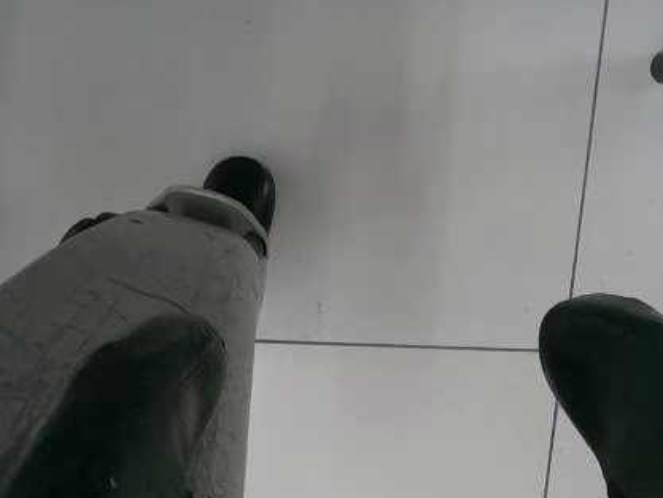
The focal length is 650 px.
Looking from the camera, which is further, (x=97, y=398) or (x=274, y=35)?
(x=274, y=35)

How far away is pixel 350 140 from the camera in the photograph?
0.579 meters

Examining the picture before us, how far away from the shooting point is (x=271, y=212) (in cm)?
56.8

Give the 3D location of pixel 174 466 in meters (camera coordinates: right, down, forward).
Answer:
(-0.019, 0.027, 0.078)

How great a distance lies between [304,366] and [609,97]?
37.9cm

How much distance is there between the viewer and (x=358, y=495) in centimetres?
63.7

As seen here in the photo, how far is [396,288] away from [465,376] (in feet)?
0.385

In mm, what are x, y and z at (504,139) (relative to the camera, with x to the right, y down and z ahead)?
(158, -100, 590)

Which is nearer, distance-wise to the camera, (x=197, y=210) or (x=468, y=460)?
(x=197, y=210)

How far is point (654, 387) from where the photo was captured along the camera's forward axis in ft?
0.247

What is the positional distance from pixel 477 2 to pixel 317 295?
0.296 metres

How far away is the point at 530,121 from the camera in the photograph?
589mm

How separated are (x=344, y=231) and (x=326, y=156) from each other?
0.227ft

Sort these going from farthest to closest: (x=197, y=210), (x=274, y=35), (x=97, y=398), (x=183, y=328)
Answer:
(x=274, y=35) → (x=197, y=210) → (x=183, y=328) → (x=97, y=398)

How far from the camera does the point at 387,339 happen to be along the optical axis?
23.87 inches

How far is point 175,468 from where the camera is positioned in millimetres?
78

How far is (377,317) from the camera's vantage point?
604 mm

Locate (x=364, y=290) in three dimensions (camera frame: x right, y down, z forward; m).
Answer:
(0.031, 0.039, 0.600)

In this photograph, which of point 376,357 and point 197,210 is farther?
point 376,357

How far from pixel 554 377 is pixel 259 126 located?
1.630 ft

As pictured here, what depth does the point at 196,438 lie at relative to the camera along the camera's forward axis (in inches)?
3.43

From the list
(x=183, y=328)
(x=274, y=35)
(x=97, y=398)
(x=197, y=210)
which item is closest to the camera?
(x=97, y=398)

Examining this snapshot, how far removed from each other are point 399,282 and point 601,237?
0.195 m
